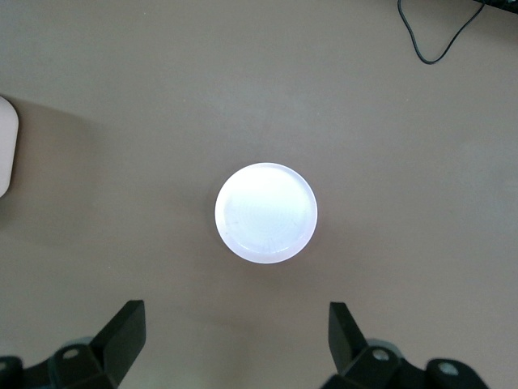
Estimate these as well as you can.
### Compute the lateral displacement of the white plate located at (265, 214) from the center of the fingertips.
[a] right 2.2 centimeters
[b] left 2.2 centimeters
a

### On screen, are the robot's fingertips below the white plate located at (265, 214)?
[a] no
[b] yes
b

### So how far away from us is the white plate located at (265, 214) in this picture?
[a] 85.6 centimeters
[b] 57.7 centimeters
b

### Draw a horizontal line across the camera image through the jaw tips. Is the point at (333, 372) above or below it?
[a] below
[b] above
a

